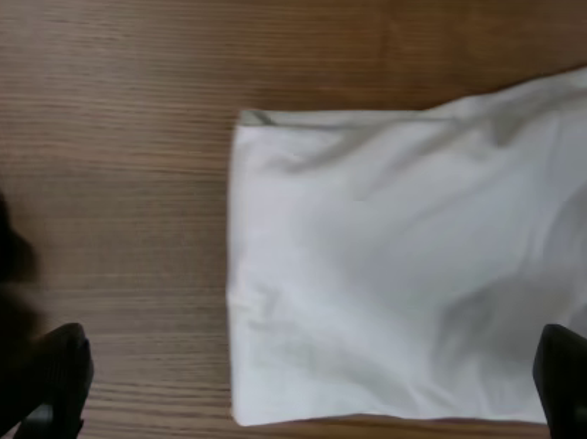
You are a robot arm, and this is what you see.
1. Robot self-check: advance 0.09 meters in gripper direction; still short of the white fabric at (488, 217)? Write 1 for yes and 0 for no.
1
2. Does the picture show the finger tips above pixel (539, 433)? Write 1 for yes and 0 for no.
1.
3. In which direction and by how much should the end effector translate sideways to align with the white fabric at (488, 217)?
About 8.9 centimeters right, I think.
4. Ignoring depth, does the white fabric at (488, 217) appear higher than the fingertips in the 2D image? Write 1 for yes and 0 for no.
1.
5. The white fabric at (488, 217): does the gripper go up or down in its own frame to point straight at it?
Go down.
